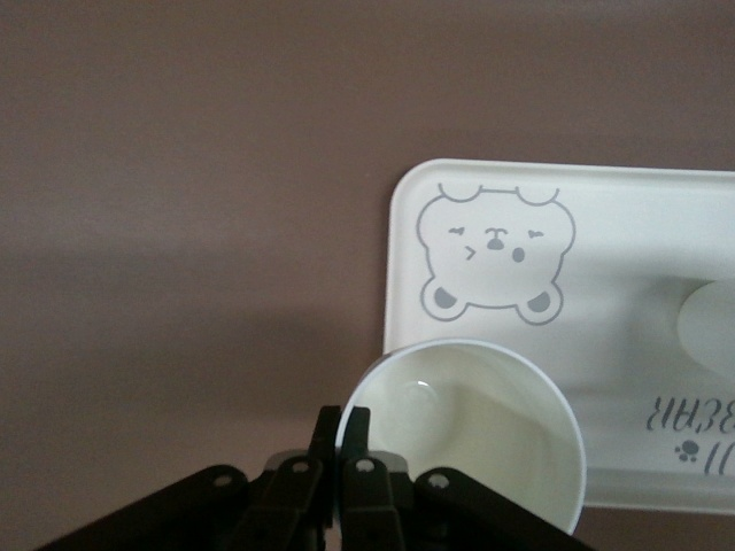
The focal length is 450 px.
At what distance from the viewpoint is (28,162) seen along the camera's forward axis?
29.5cm

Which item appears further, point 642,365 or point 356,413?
point 642,365

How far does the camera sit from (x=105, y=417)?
0.305m

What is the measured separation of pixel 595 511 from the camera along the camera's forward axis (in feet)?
0.991

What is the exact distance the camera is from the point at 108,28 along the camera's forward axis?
0.949 ft

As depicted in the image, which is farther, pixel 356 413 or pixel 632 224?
pixel 632 224

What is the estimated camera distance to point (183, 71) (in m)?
0.290

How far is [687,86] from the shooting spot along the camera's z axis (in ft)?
0.930

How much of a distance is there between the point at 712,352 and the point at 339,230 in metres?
0.236

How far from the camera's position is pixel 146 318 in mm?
300

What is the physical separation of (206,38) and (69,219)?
15.1 cm

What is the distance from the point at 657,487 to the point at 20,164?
0.481m

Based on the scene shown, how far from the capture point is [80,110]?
0.293 metres

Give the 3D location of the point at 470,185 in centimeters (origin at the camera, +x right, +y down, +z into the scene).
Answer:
(6.4, -6.1, 28.7)

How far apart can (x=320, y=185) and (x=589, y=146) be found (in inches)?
6.95

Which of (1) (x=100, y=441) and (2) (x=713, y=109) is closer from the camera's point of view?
(2) (x=713, y=109)

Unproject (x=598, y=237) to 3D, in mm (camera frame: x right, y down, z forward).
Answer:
(148, -28, 288)
